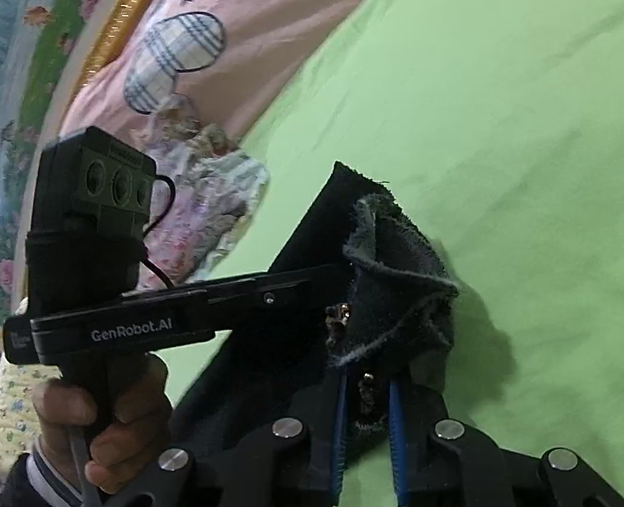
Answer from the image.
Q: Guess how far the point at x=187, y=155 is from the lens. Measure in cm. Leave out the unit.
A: 55.9
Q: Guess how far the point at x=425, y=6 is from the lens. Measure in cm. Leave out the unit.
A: 33.5
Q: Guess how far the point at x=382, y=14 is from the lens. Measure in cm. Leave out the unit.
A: 42.3
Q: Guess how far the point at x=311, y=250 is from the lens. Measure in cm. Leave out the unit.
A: 16.7
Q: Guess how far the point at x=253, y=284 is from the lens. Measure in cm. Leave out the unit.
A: 15.3
